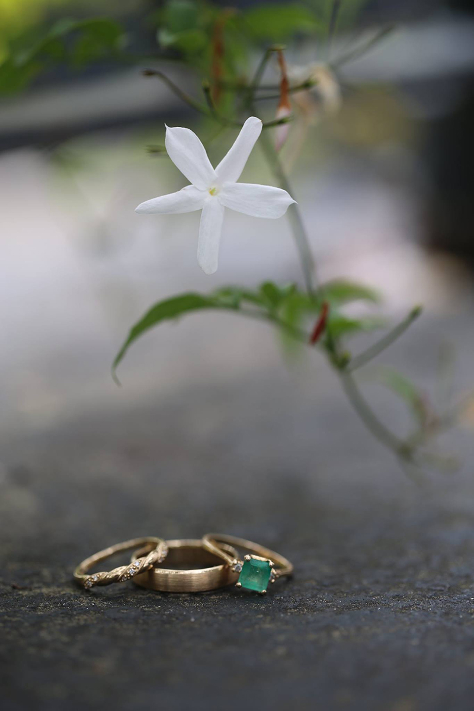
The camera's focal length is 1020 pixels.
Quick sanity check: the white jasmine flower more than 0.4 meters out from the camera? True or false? false
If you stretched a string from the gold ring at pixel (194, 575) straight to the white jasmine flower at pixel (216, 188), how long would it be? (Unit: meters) 0.087
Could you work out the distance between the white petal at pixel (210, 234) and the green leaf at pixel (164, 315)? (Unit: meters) 0.032
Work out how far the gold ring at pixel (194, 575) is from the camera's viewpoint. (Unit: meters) 0.229
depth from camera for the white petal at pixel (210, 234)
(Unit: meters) 0.197
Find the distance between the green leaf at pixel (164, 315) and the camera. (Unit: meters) 0.223
